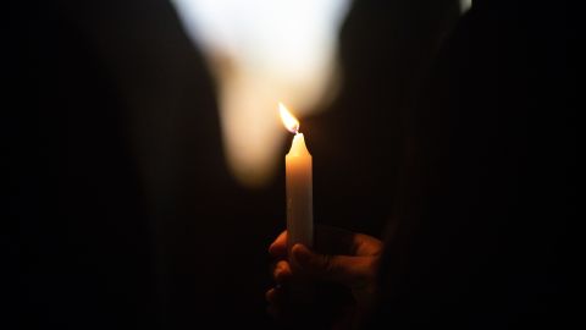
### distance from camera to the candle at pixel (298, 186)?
About 49.4 centimeters from the camera.

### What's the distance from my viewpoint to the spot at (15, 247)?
It's about 51.3 centimeters away.

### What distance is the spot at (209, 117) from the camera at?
The camera is 56.5 centimeters from the spot at (209, 117).

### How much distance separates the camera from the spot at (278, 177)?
The depth is 59.5 centimeters.

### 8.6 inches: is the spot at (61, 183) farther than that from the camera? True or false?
True

